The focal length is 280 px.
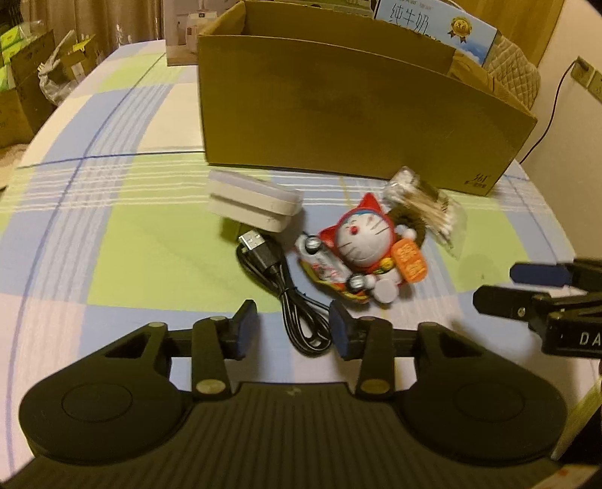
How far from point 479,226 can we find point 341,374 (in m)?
0.223

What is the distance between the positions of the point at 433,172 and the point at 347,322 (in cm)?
22.5

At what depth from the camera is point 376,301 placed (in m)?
0.195

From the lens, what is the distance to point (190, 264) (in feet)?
0.633

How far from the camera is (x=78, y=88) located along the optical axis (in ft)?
1.103

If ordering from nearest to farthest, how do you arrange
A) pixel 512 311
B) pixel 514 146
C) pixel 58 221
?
pixel 512 311
pixel 58 221
pixel 514 146

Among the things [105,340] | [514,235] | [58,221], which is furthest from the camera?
[514,235]

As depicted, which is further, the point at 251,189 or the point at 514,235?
the point at 514,235

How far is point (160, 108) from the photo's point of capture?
1.009 ft

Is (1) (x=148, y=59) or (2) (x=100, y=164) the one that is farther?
(1) (x=148, y=59)

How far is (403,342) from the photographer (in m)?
0.094

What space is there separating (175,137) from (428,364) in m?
0.304

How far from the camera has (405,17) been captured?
17.01 inches

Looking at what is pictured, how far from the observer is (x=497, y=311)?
127mm

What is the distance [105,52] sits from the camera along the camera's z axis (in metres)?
1.004

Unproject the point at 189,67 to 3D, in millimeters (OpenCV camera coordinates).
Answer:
(-176, -291, 390)

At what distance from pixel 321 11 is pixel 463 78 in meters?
0.222

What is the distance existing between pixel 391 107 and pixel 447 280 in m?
0.153

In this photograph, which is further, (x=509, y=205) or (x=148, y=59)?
(x=148, y=59)

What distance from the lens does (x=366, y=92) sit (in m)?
0.192

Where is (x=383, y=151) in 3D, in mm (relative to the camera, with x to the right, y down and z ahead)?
(84, -81, 244)

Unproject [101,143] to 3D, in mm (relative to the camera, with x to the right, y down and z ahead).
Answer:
(-225, -111, 259)

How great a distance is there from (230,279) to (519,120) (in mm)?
307
